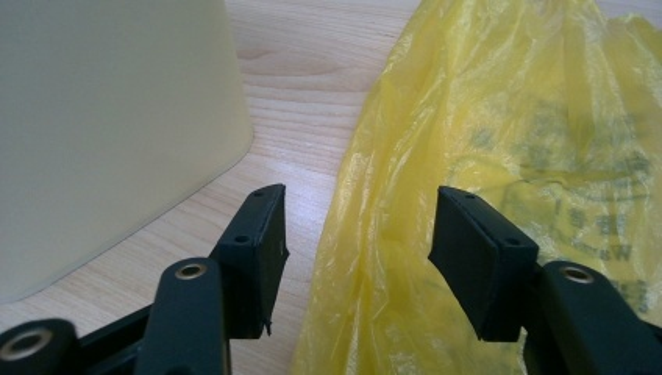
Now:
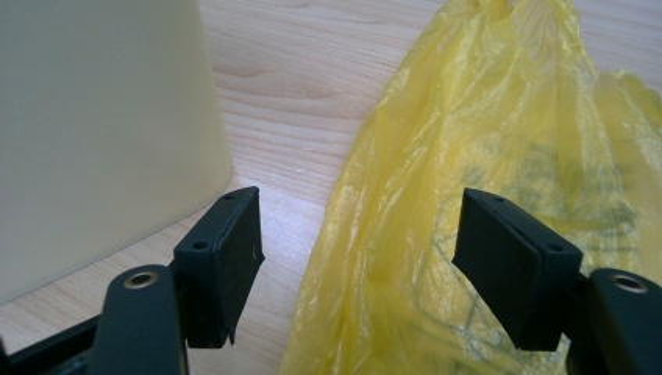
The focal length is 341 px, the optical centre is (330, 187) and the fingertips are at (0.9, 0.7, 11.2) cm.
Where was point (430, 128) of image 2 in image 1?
[436, 90]
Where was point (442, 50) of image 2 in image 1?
[444, 14]
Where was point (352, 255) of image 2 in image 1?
[365, 216]
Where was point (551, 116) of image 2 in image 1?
[560, 70]
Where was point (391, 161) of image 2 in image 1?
[398, 125]
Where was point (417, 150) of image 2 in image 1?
[424, 112]
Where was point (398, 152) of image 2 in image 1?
[405, 116]
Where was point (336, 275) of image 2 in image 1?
[351, 237]
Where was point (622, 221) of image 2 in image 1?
[636, 169]
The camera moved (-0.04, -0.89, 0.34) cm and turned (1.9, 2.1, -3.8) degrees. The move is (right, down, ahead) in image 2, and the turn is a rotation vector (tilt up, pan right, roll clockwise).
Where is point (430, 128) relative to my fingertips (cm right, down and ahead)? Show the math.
Match in image 1: (436, 90)
Lens distortion: small
Corrected for the turn = (436, 90) rotated by (-1.9, -2.1, 3.8) degrees = (427, 110)
Parallax in y = 110 - 128 = -18 px
Pixels from centre = 110 - 187 = -77 px
Depth = (focal length * move down - pixels from centre * move ahead) / parallax = (341 * (-0.89) - (-77) * 0.34) / (-18) = (-303.49 - (-26.18)) / (-18) = -277.31 / (-18) = 15.4 cm
Right of the camera = (x - centre x) * depth / focal length = (430 - 330) * 15.4 / 341 = 4.5 cm
Down from the camera = (y - centre y) * depth / focal length = (128 - 187) * 15.4 / 341 = -2.7 cm
Offset = (right, down, depth) - fingertips = (4.5, -2.7, 15.4) - (0.9, 0.7, 11.2) = (3.6, -3.4, 4.2) cm
Between the fingers? no
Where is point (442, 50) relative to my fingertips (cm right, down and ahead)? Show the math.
Match in image 1: (444, 14)
Lens distortion: small
Corrected for the turn = (444, 14) rotated by (-1.9, -2.1, 3.8) degrees = (439, 37)
Parallax in y = 37 - 50 = -13 px
Pixels from centre = 37 - 187 = -150 px
Depth = (focal length * move down - pixels from centre * move ahead) / parallax = (341 * (-0.89) - (-150) * 0.34) / (-13) = (-303.49 - (-51)) / (-13) = -252.49 / (-13) = 19.4 cm
Right of the camera = (x - centre x) * depth / focal length = (442 - 330) * 19.4 / 341 = 6.4 cm
Down from the camera = (y - centre y) * depth / focal length = (50 - 187) * 19.4 / 341 = -7.8 cm
Offset = (right, down, depth) - fingertips = (6.4, -7.8, 19.4) - (0.9, 0.7, 11.2) = (5.5, -8.5, 8.2) cm
Between the fingers? no
